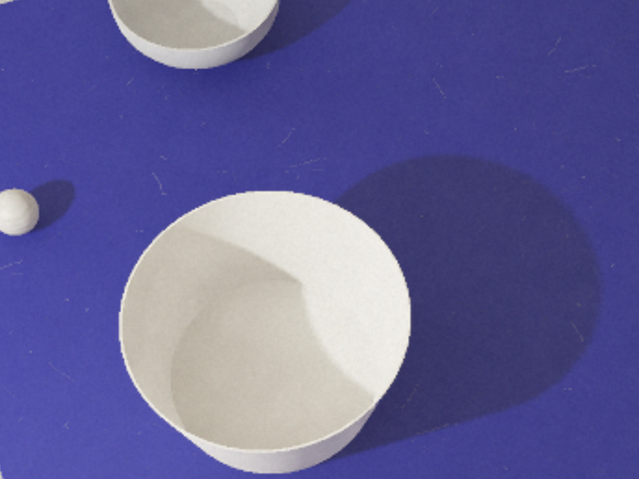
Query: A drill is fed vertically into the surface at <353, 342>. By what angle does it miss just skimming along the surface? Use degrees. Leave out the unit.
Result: 90
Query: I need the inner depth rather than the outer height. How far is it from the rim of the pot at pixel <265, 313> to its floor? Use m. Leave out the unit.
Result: 0.107
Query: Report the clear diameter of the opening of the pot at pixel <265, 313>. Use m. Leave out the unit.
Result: 0.209
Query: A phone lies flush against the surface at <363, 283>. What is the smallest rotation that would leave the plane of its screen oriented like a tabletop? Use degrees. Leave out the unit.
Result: 79
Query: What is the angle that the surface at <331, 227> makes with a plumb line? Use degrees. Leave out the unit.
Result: 10
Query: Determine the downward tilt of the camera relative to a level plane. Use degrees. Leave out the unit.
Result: 60
